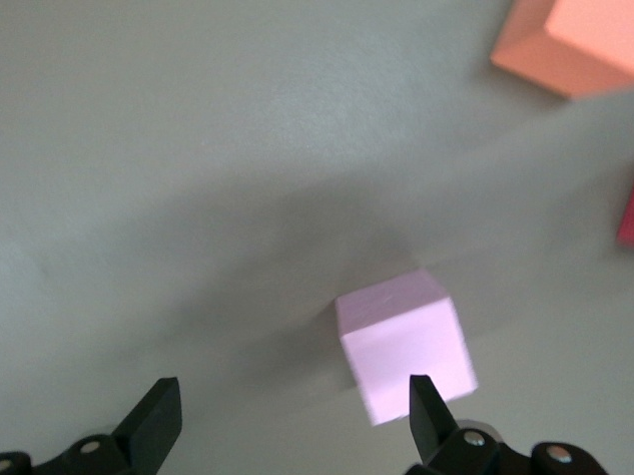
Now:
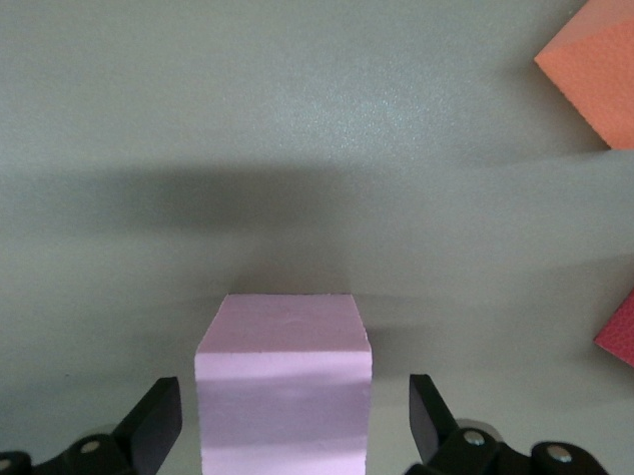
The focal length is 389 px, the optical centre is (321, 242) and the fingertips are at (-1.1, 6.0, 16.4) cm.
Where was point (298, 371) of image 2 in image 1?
[406, 327]
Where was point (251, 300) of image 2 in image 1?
[356, 294]
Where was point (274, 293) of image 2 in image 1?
[369, 284]
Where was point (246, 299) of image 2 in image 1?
[352, 295]
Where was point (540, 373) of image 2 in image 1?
[582, 275]
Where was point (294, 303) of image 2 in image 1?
[386, 286]
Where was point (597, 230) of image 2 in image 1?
[586, 156]
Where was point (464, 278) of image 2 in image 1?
[498, 226]
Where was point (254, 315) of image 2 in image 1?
[363, 303]
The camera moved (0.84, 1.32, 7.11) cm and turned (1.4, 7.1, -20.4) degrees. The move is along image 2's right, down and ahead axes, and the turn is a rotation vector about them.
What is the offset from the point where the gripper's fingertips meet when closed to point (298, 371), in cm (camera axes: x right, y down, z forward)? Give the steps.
In image 1: (406, 327)
Lens distortion: small
Corrected for the turn = (406, 327) rotated by (-1.4, -7.1, 20.4) degrees = (322, 351)
Shift in x = 322 − 298 = 24 px
Pixels from centre = 322 − 321 = 1 px
Depth = (focal length × move right − pixels from centre × move ahead) ÷ shift = (389 × 0.84 − 1 × 7.11) ÷ 24 = (326.76 − 7.11) ÷ 24 = 319.65 ÷ 24 = 13.3 cm
Right of the camera = (x − centre x) × depth ÷ focal length = (298 − 321) × 13.3 ÷ 389 = -0.8 cm
Down from the camera = (y − centre y) × depth ÷ focal length = (371 − 242) × 13.3 ÷ 389 = 4.4 cm
From the fingertips = (right, down, depth) − fingertips = (-0.8, 4.4, 13.3) − (-1.1, 6.0, 16.4) = (0.3, -1.6, -3.1) cm
Would closing now pinch that exact spot? no
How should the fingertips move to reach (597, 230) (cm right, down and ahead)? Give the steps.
In image 1: (586, 156)
Lens distortion: small
Corrected for the turn = (586, 156) rotated by (-1.4, -7.1, 20.4) degrees = (531, 254)
Shift in x = 531 − 597 = -66 px
Pixels from centre = 531 − 321 = 210 px
Depth = (focal length × move right − pixels from centre × move ahead) ÷ shift = (389 × 0.84 − 210 × 7.11) ÷ (-66) = (326.76 − 1493.1) ÷ (-66) = -1166.34 ÷ (-66) = 17.7 cm
Right of the camera ≈ 12.8 cm
Down from the camera ≈ -0.5 cm
From the fingertips = (right, down, depth) − fingertips = (12.8, -0.5, 17.7) − (-1.1, 6.0, 16.4) = (13.9, -6.5, 1.3) cm
Would closing now pinch that exact spot? no
